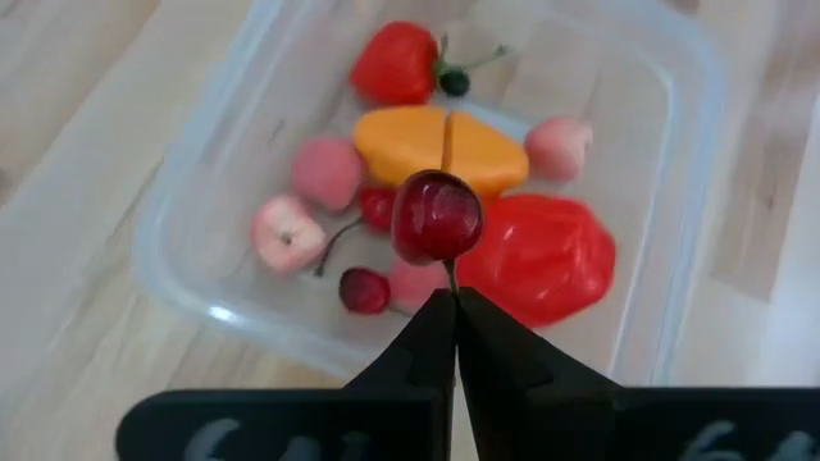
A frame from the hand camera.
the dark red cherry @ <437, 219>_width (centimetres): 2.1
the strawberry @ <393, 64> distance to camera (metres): 0.181
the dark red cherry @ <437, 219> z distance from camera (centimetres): 9.4
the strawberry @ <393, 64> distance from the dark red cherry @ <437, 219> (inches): 4.5
